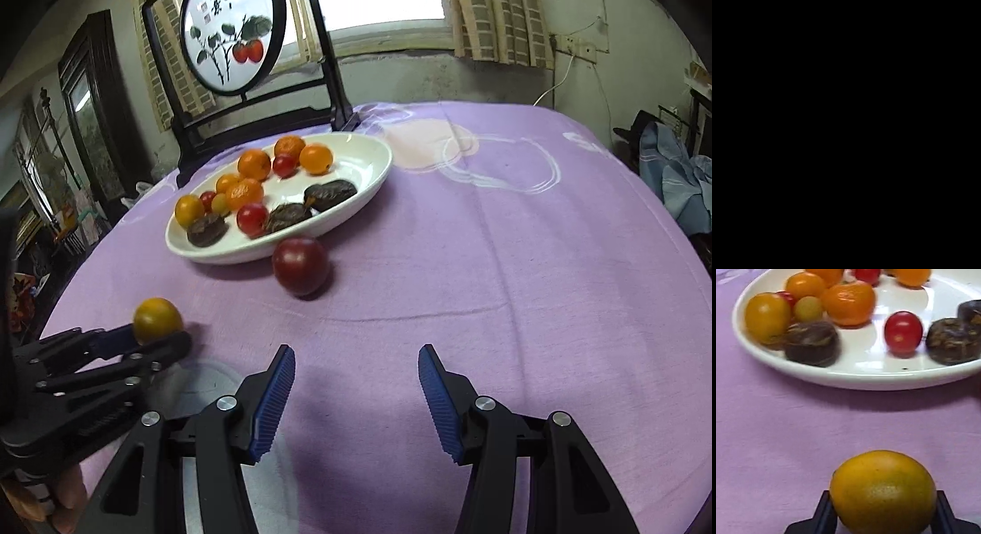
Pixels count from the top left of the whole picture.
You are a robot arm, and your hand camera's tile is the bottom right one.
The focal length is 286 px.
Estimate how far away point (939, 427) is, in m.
0.171
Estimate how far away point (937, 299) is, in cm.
25.7
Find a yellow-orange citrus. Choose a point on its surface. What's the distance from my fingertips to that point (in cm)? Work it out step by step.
Where the fingertips would meet: pixel (881, 503), depth ≈ 13.1 cm
Yellow-orange citrus: pixel (883, 497), depth ≈ 9.6 cm
Ahead = object depth - fingertip depth = 9.6 - 13.1 = -3.5 cm
Right of the fingertips ≈ 0.1 cm
Down from the fingertips ≈ -1.1 cm
Distance = √(ahead² + right² + down²) = √((-3.5)² + 0.1² + (-1.1)²) = 3.7 cm
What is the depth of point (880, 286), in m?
0.273
